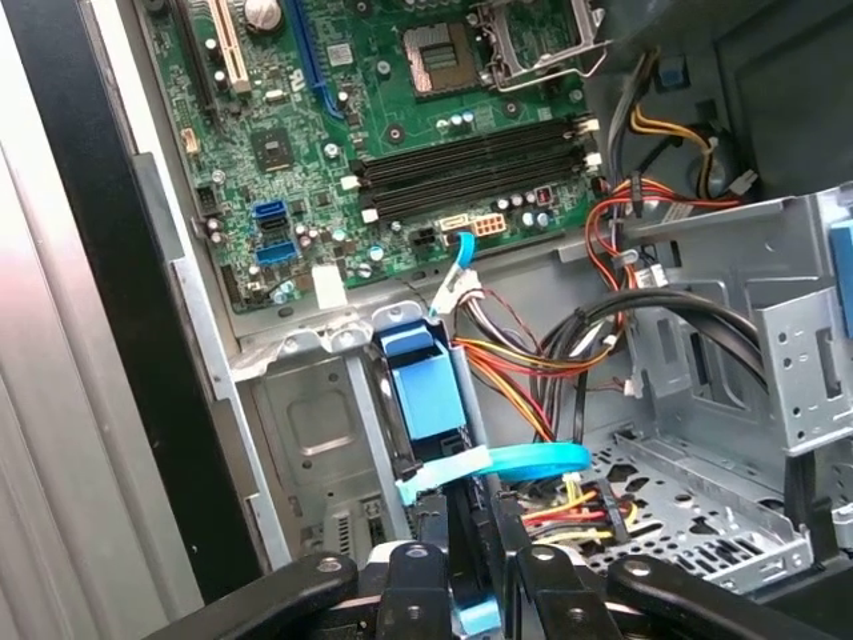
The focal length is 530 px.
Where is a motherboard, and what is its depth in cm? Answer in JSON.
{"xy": [351, 136], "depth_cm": 31.7}
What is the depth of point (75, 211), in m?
0.149
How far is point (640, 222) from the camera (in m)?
0.331
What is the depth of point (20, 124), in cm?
30.2
